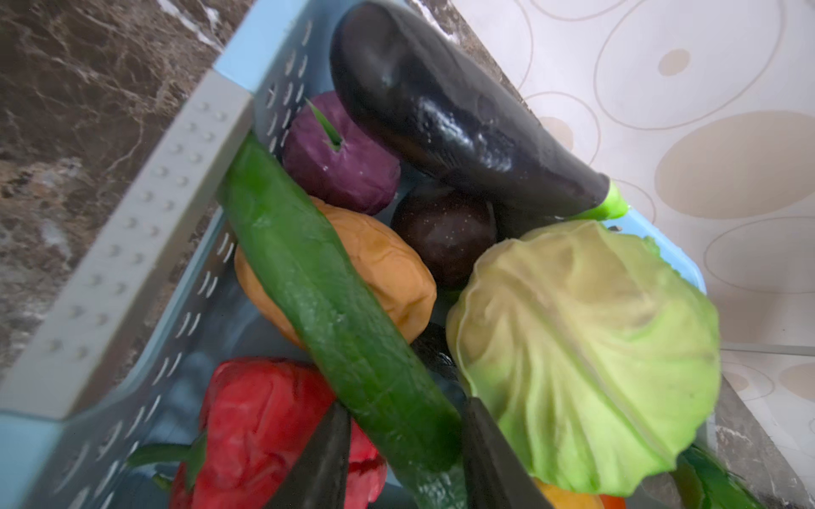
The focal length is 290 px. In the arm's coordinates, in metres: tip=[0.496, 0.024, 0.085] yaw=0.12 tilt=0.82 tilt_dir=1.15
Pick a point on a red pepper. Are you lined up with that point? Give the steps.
Red pepper: pixel (287, 405)
Spot straight below the gripper: (401, 419)
Gap right in the picture ~ -0.035 m
Gap up in the picture ~ 0.006 m
Picture right, in the arm's axes = (cos(yaw), sin(yaw)) = (cos(0.12), sin(0.12)) = (0.993, 0.120)
Picture up, in the arm's axes = (-sin(yaw), cos(yaw)) = (-0.120, 0.993)
Move = gap right * picture right + gap up * picture up = -0.035 * (0.993, 0.120) + 0.006 * (-0.120, 0.993) = (-0.035, 0.002) m
Goal = tip + move = (0.496, 0.024) + (-0.035, 0.002) = (0.461, 0.026) m
Length of the move = sqrt((-0.035)**2 + 0.002**2) = 0.035 m
Lined up (within 0.02 m)? 0.035 >= 0.02, so no
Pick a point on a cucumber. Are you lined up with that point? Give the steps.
Cucumber: pixel (377, 377)
Spot straight below the gripper: (401, 419)
Gap right in the picture ~ -0.016 m
Gap up in the picture ~ 0.016 m
Picture right, in the arm's axes = (cos(yaw), sin(yaw)) = (cos(0.12), sin(0.12)) = (0.993, 0.120)
Picture up, in the arm's axes = (-sin(yaw), cos(yaw)) = (-0.120, 0.993)
Move = gap right * picture right + gap up * picture up = -0.016 * (0.993, 0.120) + 0.016 * (-0.120, 0.993) = (-0.018, 0.014) m
Goal = tip + move = (0.496, 0.024) + (-0.018, 0.014) = (0.478, 0.038) m
Length of the move = sqrt((-0.018)**2 + 0.014**2) = 0.023 m
Lined up (within 0.02 m)? 0.023 >= 0.02, so no
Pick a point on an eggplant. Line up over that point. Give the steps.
Eggplant: pixel (417, 94)
Spot straight below the gripper: (401, 419)
Gap right in the picture ~ -0.009 m, after correcting for the viewing angle (in raw pixels, the point is right of the landing spot)
Gap up in the picture ~ 0.094 m
Picture right, in the arm's axes = (cos(yaw), sin(yaw)) = (cos(0.12), sin(0.12)) = (0.993, 0.120)
Picture up, in the arm's axes = (-sin(yaw), cos(yaw)) = (-0.120, 0.993)
Move = gap right * picture right + gap up * picture up = -0.009 * (0.993, 0.120) + 0.094 * (-0.120, 0.993) = (-0.020, 0.092) m
Goal = tip + move = (0.496, 0.024) + (-0.020, 0.092) = (0.476, 0.116) m
Length of the move = sqrt((-0.020)**2 + 0.092**2) = 0.094 m
Lined up before the move (within 0.02 m)? 0.094 >= 0.02, so no
